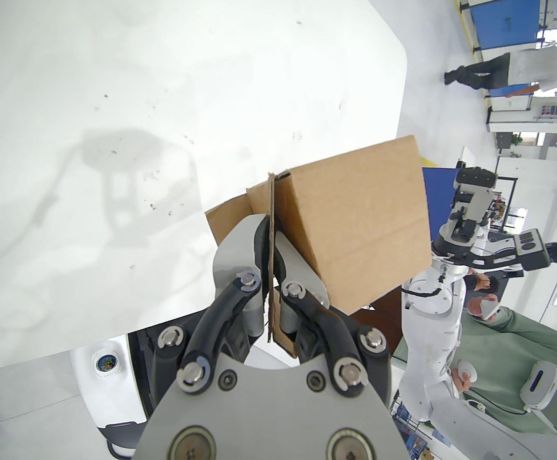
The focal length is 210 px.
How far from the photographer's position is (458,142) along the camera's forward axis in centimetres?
356.1

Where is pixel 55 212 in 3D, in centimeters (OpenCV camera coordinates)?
(-20.5, -2.1, 18.7)

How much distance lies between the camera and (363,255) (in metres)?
0.117

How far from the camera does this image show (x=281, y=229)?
125 mm

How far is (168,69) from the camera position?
0.216 m

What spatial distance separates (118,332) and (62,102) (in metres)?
0.251

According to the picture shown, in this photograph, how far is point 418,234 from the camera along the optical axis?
0.125 meters

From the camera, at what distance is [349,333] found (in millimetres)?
74

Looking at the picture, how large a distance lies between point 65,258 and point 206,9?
1.030 ft

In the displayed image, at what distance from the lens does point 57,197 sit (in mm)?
185

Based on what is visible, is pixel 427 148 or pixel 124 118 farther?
pixel 427 148

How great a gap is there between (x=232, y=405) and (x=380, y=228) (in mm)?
109

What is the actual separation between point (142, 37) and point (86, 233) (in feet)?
0.681

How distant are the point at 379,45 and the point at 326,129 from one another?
10.69 inches

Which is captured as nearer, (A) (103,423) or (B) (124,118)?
(B) (124,118)

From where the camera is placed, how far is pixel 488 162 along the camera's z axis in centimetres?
515.1

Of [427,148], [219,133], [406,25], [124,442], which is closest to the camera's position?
[219,133]

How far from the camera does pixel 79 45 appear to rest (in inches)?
6.50

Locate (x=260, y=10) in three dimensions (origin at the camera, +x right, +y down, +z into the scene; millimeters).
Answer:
(-14, -300, 260)

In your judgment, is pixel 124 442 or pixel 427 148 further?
pixel 427 148

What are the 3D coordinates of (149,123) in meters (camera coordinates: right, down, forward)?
(-0.130, -0.120, 0.219)

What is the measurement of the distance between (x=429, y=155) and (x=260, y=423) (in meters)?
3.734

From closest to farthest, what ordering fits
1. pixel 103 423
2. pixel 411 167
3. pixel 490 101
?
pixel 411 167
pixel 103 423
pixel 490 101
